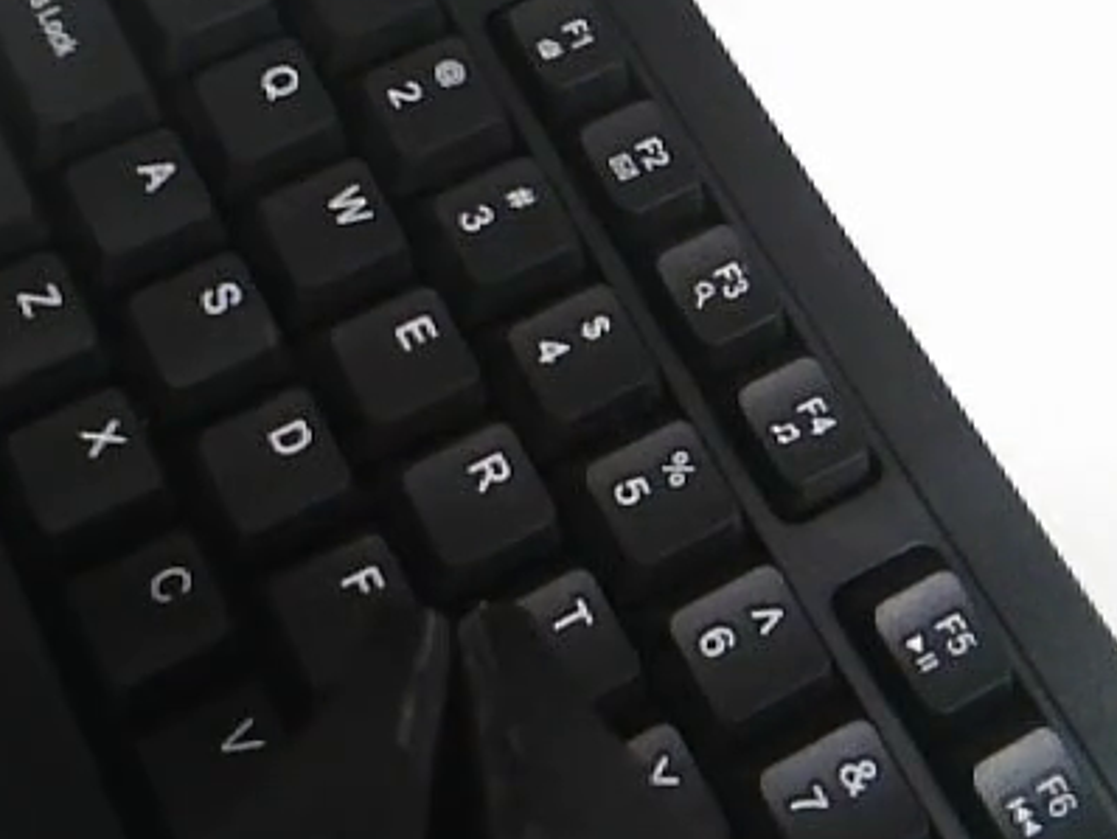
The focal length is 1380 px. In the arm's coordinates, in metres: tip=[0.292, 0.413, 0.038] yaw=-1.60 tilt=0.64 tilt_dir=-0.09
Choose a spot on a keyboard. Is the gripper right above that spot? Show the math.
Keyboard: at (276, 237)
Spot straight below the gripper: (431, 785)
Offset right in the picture ≈ -0.020 m
Offset up in the picture ≈ 0.062 m
Picture right, in the arm's axes = (cos(yaw), sin(yaw)) = (cos(-1.60), sin(-1.60)) = (-0.029, -1.000)
Picture up, in the arm's axes = (-sin(yaw), cos(yaw)) = (1.000, -0.029)
Move = offset right · picture right + offset up · picture up = -0.020 · (-0.029, -1.000) + 0.062 · (1.000, -0.029) = (0.063, 0.018) m
Goal = tip + move = (0.292, 0.413) + (0.063, 0.018) = (0.355, 0.431) m
Distance to move = √(0.063² + 0.018²) = 0.066 m
Lined up (within 0.02 m)? 0.066 ≥ 0.02, so no
